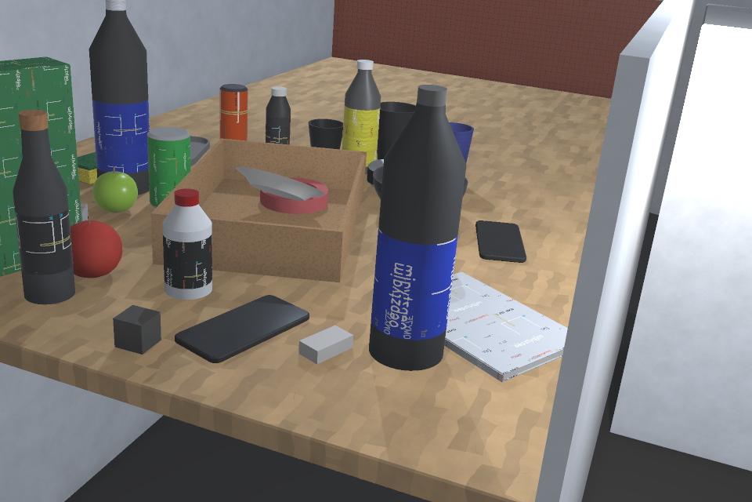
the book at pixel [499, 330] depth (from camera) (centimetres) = 100.0
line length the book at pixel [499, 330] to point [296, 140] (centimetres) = 86.5
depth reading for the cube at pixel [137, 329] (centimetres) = 89.8
